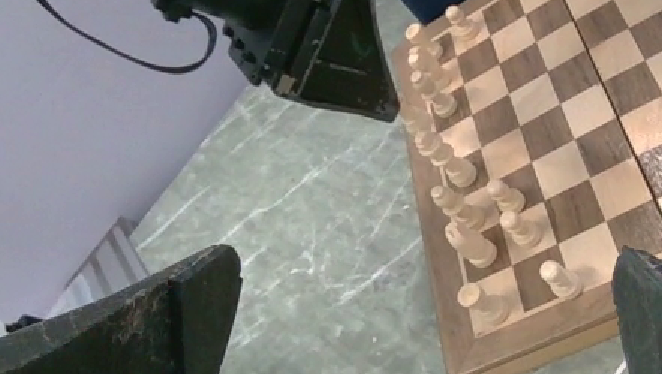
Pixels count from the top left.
[request] Looking at this photo, is the spot at pixel (21, 195) farther from the camera than the spot at pixel (262, 259)? Write 1 for yes and 0 for no.
[reply] 1
[request] Distance from the spot at pixel (138, 247) to the spot at pixel (300, 356), in mm?
[reply] The distance from the spot at pixel (300, 356) to the spot at pixel (138, 247) is 286 millimeters.
[request] Estimate the camera's range to the spot at pixel (300, 356). In mm, please.
[reply] Relative to the camera, the spot at pixel (300, 356) sits at a depth of 480 millimeters.
